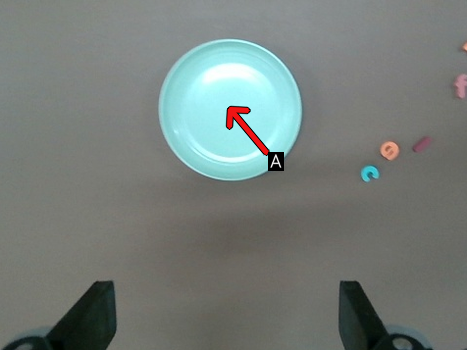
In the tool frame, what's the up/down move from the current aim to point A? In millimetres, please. 80 up
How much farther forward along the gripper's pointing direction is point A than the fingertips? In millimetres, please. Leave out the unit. 392
